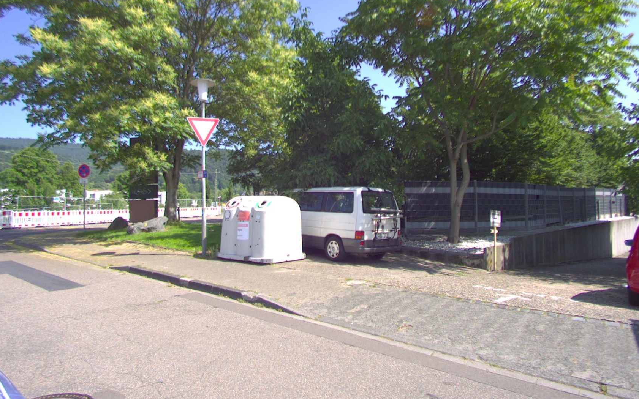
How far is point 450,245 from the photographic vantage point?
12.1m

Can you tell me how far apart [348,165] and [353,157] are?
1.08 metres

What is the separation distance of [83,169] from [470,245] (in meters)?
15.3

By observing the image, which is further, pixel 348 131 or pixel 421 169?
pixel 421 169

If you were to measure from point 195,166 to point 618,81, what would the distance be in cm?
1605

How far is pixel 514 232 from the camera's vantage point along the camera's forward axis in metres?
14.3

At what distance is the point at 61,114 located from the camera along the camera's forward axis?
12803 mm

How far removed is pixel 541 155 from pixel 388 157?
16657 millimetres

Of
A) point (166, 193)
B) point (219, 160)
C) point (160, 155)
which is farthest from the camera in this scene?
point (219, 160)

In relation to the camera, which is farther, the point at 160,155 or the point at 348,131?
the point at 160,155

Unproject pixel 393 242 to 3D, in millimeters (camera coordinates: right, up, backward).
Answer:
(1851, -1051, -9754)

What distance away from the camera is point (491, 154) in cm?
1821

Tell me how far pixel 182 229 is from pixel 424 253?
9655 millimetres

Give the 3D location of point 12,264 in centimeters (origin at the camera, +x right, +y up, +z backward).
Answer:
(-792, -164, -936)

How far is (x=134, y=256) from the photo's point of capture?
1039 centimetres

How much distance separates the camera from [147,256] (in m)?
10.2

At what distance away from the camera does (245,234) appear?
341 inches

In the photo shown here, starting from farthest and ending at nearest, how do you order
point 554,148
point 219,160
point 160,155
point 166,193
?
1. point 554,148
2. point 219,160
3. point 166,193
4. point 160,155

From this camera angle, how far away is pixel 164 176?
53.8 ft

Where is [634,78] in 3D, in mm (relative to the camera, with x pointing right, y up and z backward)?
(7545, 2838, -9518)

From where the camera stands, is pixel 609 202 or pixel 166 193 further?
pixel 609 202

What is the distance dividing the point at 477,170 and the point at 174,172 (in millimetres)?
14369

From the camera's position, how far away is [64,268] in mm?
8881
